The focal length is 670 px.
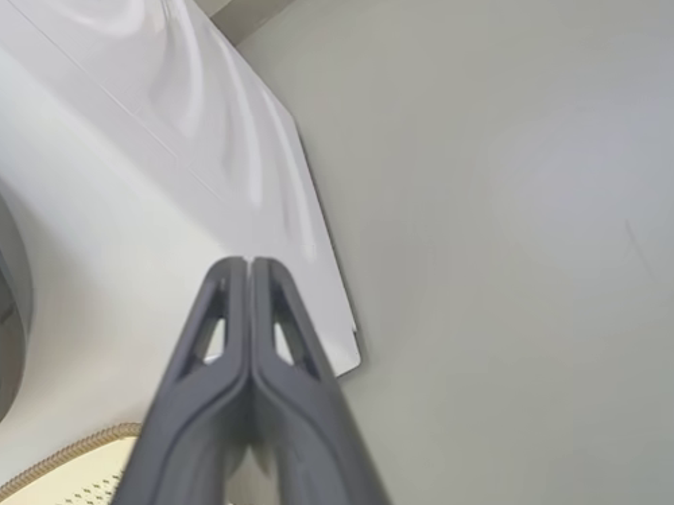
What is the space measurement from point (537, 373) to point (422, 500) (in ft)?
0.384

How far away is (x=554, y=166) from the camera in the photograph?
1.865ft

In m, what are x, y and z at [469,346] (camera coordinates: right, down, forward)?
(0.096, 0.068, 0.530)

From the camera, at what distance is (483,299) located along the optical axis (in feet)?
1.787

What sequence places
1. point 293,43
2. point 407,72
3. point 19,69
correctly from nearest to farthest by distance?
point 19,69
point 407,72
point 293,43

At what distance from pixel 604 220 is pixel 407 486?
23.9cm

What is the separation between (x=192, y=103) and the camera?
50.1 centimetres

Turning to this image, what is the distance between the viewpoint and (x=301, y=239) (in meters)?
0.567

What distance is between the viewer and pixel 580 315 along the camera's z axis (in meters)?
0.497

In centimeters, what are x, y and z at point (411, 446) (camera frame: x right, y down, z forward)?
(5.1, 13.9, 51.8)

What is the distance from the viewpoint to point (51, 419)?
21.32 inches

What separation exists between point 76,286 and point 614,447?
1.154 ft

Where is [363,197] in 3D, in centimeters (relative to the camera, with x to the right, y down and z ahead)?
(2.5, -5.6, 66.9)

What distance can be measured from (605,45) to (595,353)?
28.3 centimetres

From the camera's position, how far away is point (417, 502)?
1.629ft

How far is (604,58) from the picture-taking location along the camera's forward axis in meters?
0.596

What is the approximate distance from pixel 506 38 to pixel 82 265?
0.473 meters

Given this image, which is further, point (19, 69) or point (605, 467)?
point (605, 467)

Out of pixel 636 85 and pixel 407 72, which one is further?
pixel 407 72

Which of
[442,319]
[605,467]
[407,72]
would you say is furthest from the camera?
[407,72]

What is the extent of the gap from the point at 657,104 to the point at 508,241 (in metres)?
0.154

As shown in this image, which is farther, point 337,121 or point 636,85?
point 337,121

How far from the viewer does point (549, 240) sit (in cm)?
53.9
